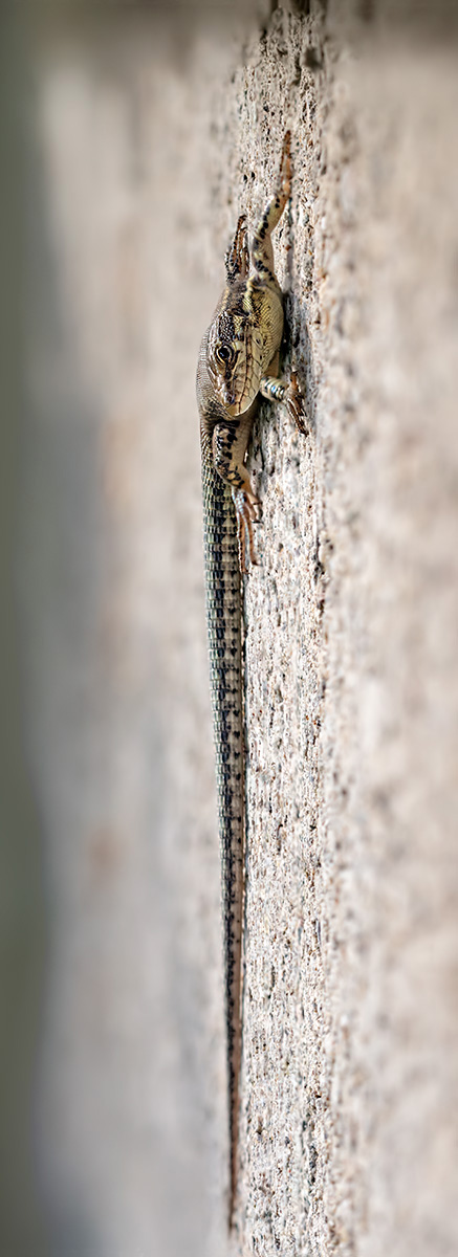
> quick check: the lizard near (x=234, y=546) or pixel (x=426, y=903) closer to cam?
pixel (x=426, y=903)
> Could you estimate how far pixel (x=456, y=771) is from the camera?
around 9.4 cm
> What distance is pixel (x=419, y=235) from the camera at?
around 9.6 cm
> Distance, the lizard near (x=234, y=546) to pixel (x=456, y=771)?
around 6.9 cm
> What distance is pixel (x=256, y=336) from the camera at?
around 13.4 cm
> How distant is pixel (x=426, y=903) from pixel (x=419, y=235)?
around 5.4 cm
